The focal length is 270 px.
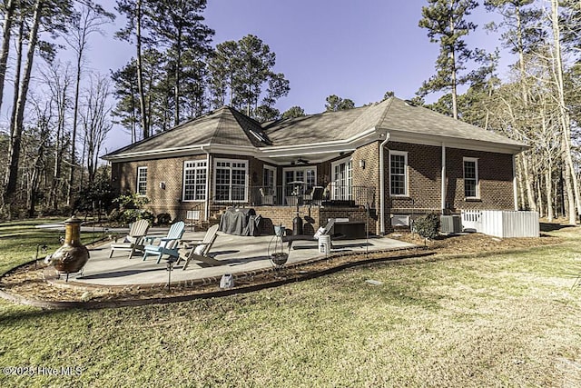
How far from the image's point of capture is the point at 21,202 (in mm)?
23750

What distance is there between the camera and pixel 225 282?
4500mm

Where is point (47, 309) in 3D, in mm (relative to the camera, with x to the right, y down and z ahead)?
(-3356, 1593, 3701)

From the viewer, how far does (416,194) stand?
1098cm

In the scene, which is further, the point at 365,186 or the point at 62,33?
the point at 62,33

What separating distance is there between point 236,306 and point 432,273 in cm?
426

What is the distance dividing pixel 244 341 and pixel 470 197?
12.3 meters

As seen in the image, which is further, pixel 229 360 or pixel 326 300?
pixel 326 300

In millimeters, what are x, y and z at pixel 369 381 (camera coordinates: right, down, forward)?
(669, 1575, 2256)

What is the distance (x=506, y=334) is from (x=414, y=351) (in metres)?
1.28

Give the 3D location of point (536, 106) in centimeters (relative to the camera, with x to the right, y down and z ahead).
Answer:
(1563, -555, 1705)

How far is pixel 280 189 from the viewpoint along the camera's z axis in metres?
15.7

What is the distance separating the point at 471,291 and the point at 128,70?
29164mm

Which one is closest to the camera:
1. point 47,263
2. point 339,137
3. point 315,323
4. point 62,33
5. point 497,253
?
point 315,323

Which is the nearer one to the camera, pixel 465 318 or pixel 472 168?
pixel 465 318

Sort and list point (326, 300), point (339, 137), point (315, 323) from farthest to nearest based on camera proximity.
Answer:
point (339, 137) → point (326, 300) → point (315, 323)

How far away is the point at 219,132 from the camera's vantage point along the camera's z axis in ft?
46.0

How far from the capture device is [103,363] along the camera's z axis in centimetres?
253

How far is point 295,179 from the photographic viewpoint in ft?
50.0

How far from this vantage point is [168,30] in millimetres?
20750

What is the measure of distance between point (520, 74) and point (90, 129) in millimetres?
35470

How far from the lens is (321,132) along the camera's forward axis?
14656 millimetres

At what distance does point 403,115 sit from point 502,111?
43.6 feet
